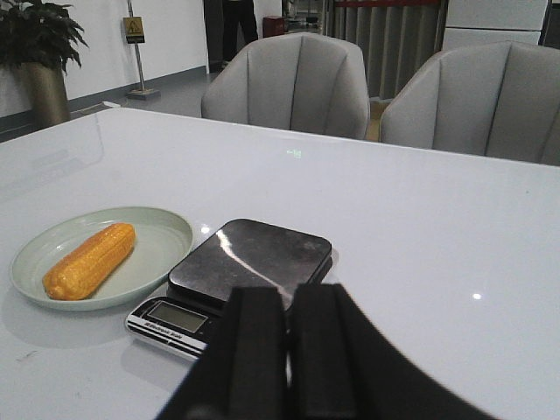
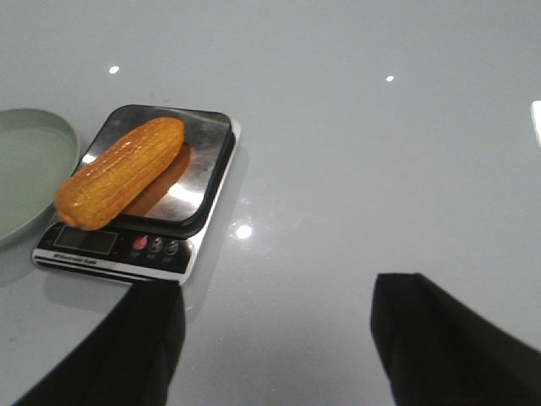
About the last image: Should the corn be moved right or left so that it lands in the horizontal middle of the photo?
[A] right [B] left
A
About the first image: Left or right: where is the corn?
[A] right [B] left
B
